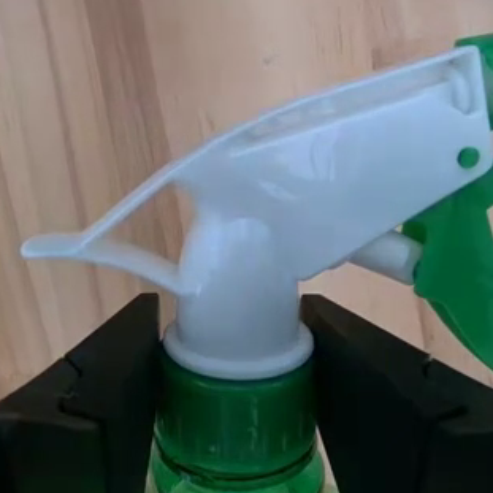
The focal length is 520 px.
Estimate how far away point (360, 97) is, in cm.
8.4
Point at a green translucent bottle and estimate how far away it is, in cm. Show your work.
Position in the image: (236, 463)
Endpoints: (156, 435), (314, 435)
Apparent size = 314 - 156 = 158 px
Actual size: about 2.8 cm
Depth = focal length * actual size / apparent size = 520 * 2.8 / 158 = 9.2 cm
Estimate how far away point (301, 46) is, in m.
0.261
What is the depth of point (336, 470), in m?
0.086
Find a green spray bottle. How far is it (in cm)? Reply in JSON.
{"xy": [357, 179], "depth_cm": 8.3}
